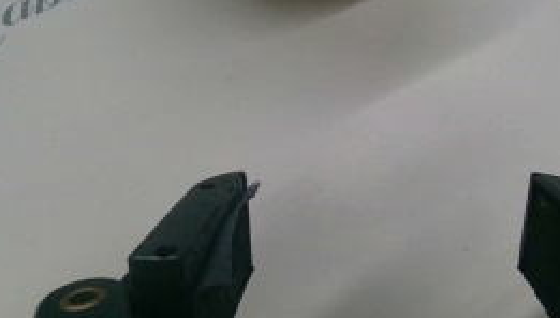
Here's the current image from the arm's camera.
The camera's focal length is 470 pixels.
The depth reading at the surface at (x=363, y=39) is 7.0 inches.
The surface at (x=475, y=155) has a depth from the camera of 5.8 inches.
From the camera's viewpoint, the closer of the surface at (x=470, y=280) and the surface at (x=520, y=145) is the surface at (x=470, y=280).
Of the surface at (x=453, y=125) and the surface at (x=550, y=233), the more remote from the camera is the surface at (x=453, y=125).
